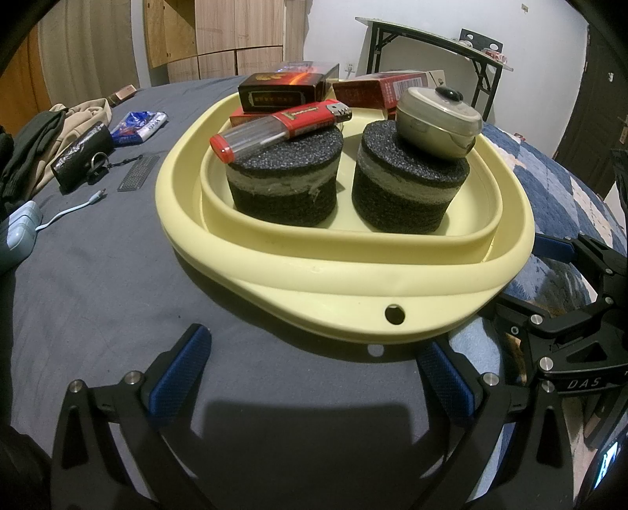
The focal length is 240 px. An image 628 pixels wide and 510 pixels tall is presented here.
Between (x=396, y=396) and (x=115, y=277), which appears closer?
(x=396, y=396)

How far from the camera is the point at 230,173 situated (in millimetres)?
109

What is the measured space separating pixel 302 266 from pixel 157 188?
0.325 ft

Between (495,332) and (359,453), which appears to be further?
(495,332)

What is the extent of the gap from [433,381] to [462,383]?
0.022 m

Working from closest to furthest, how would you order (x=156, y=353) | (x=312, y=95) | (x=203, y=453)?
1. (x=203, y=453)
2. (x=156, y=353)
3. (x=312, y=95)

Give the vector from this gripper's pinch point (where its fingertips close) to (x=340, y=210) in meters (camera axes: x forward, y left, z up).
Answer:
(0.016, -0.019, 0.066)

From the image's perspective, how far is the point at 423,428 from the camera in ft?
0.273

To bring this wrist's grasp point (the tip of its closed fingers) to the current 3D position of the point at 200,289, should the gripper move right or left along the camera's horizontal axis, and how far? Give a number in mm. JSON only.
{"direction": "left", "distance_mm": 57}

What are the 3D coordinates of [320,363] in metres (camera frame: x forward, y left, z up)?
(0.101, -0.005, -0.046)

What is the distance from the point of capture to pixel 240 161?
0.102 meters

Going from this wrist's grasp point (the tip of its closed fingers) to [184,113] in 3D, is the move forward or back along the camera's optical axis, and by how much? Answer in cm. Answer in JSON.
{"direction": "forward", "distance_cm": 10.2}

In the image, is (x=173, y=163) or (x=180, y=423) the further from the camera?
(x=173, y=163)

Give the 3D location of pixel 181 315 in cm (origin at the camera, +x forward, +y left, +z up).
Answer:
(11.0, 6.6, -2.8)

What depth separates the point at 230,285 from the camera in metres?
0.090

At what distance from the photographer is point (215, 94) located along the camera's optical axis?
264mm

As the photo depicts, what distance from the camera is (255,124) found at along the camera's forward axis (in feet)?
0.346

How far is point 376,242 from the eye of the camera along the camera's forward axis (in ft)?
0.320

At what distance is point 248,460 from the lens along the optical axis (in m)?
0.075

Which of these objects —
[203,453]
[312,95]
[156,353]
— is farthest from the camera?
[312,95]

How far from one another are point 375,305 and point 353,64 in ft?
6.963

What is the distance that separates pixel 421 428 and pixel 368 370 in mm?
42

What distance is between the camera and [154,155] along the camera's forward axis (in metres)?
0.183

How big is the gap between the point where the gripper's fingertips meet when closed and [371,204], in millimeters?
76

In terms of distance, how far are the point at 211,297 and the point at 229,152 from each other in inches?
2.85

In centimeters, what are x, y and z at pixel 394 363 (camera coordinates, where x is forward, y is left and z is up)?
(10.1, -4.0, -4.8)

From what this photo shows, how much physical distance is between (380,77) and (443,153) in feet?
0.256
